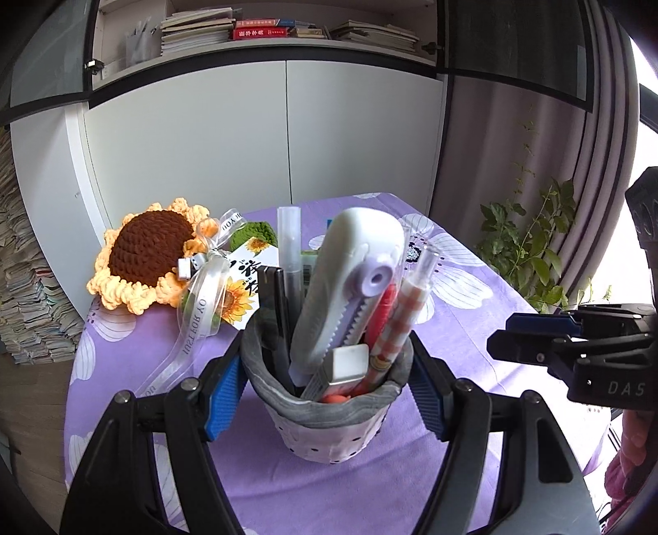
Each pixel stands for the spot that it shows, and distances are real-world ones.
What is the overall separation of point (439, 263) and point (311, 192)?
0.458 m

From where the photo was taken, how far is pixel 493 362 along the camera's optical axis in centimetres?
20.2

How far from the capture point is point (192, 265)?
0.248 m

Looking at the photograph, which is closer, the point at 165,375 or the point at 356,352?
the point at 356,352

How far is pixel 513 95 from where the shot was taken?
0.451 metres

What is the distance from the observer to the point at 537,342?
0.317ft

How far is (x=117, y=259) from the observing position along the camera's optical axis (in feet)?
0.739

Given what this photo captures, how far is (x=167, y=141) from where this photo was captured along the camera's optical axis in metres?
0.438

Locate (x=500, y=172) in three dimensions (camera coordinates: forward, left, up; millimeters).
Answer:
(607, -523, 297)

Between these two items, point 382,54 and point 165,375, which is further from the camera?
point 382,54

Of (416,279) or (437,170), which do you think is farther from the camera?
(437,170)

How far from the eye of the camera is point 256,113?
0.493 m

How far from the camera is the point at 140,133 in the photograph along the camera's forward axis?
1.284ft

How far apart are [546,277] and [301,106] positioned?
739 mm

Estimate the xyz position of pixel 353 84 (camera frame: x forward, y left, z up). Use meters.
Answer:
(0.528, -0.060, 0.480)

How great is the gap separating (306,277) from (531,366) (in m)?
0.258

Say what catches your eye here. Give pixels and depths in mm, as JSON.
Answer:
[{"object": "grey dotted pen holder", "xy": [329, 416], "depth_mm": 71}, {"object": "checked pen", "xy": [397, 325], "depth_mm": 80}, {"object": "white eraser", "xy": [344, 364], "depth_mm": 82}]

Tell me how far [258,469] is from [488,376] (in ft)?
0.705
